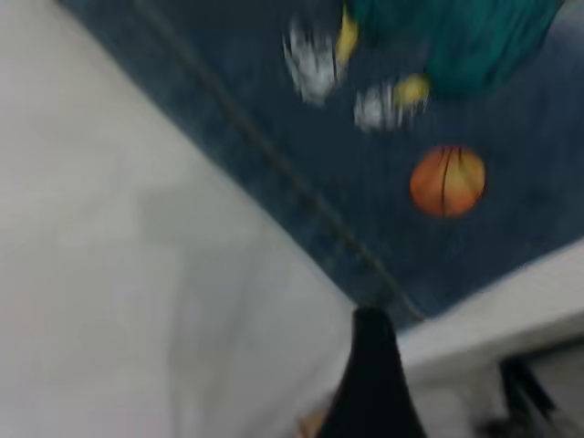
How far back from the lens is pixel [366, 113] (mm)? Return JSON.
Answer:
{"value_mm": 216}
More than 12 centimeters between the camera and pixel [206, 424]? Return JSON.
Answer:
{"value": true}
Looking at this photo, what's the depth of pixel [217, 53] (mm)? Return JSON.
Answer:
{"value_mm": 203}
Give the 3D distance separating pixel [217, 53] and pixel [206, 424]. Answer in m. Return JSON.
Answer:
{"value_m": 0.170}
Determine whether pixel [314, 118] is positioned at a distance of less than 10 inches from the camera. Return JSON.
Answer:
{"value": true}
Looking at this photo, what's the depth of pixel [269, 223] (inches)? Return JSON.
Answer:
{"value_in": 9.1}
